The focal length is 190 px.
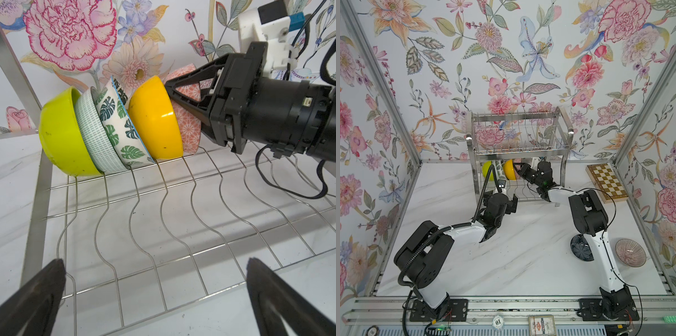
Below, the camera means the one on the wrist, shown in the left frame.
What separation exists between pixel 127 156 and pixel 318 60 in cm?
55.1

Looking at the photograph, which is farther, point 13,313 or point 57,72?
point 57,72

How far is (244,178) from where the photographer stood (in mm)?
304

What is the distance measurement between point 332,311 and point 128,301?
0.21m

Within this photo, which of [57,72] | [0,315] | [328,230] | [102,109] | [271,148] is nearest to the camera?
[0,315]

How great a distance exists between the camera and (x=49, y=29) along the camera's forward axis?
1.018 ft

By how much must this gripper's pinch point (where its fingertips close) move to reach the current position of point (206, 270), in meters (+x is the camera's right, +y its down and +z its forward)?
(0.050, 0.061, 0.129)

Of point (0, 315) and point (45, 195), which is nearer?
point (0, 315)

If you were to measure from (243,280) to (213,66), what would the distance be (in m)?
0.22

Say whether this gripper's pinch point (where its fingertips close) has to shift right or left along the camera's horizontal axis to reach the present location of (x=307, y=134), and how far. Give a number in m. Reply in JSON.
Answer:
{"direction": "right", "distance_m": 0.120}

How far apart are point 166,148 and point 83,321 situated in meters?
0.20

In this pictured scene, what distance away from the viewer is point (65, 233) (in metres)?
0.24

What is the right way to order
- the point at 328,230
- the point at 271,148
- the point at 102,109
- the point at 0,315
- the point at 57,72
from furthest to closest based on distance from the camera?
the point at 57,72
the point at 328,230
the point at 102,109
the point at 271,148
the point at 0,315

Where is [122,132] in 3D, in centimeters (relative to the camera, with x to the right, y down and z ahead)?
(-5.0, -3.7, 20.6)

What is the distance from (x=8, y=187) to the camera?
0.29 m

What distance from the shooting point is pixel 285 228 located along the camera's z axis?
10.16 inches

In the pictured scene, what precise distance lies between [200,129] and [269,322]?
18.4 centimetres

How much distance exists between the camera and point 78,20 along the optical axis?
1.028 ft

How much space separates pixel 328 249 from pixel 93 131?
1.004 ft

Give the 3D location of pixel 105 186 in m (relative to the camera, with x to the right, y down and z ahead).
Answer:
(-0.099, 0.027, 0.292)

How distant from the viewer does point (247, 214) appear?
10.53 inches

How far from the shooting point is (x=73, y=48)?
33.8cm

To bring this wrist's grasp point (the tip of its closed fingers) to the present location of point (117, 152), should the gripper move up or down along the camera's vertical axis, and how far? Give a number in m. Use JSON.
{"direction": "up", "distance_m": 0.066}

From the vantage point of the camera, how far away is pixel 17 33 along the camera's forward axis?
0.992 feet

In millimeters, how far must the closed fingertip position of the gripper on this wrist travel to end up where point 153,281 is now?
138

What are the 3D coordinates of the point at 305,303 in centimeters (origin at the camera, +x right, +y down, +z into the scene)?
(4.8, 4.4, 7.0)

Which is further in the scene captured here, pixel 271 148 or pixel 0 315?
pixel 271 148
